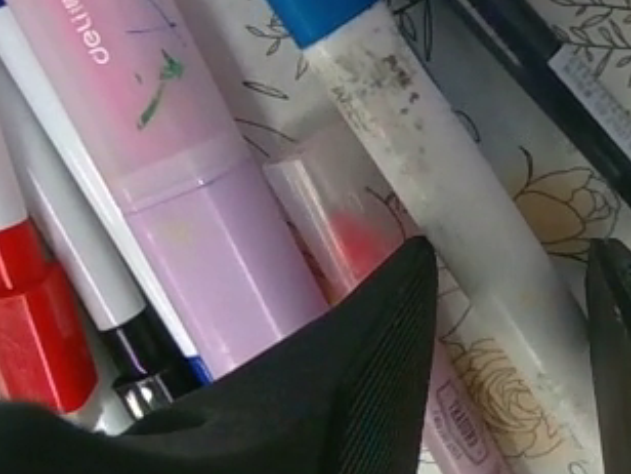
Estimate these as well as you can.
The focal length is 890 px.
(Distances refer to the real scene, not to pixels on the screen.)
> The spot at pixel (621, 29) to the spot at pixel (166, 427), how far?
0.091 m
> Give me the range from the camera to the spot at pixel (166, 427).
0.079 m
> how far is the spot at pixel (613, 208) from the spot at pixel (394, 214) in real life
0.037 m
